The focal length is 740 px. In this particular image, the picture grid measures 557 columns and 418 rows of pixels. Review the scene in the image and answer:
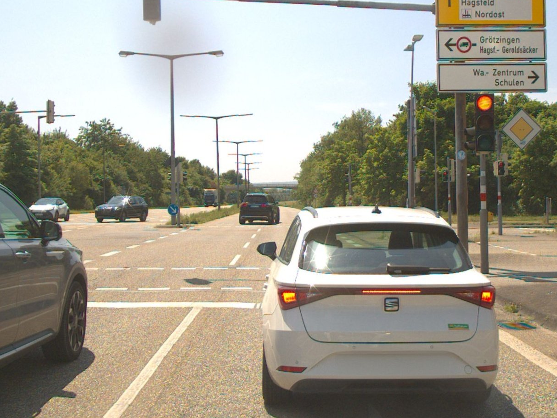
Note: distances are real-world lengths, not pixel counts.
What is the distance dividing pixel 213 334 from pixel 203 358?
1.21 meters

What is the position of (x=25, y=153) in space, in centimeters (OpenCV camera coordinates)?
(-2512, -530, 7471)

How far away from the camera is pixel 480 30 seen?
55.1ft

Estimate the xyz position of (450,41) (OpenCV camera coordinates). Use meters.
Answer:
(3.92, -3.66, 16.77)

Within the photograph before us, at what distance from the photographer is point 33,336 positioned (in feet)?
20.8

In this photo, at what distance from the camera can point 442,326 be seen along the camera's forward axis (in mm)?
4733

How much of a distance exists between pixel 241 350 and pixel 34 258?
2.56 meters

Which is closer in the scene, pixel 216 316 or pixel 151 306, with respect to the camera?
pixel 216 316

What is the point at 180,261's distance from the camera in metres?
18.4

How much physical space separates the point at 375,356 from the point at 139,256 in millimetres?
15930

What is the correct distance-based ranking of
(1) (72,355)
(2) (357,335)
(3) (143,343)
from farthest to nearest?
(3) (143,343) → (1) (72,355) → (2) (357,335)

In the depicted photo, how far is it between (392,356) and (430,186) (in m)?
55.5

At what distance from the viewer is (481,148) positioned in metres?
14.8

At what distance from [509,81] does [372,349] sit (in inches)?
532

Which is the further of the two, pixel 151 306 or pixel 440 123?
pixel 440 123

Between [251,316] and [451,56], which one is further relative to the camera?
[451,56]

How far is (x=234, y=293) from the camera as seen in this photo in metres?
12.2

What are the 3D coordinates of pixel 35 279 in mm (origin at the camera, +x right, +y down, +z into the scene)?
(-1937, 536, 5993)

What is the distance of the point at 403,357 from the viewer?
4828mm

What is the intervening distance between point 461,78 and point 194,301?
883cm

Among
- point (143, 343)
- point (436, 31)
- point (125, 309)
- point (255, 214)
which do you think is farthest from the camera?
point (255, 214)

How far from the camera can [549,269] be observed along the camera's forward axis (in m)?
15.3

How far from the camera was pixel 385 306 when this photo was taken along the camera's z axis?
4777 mm
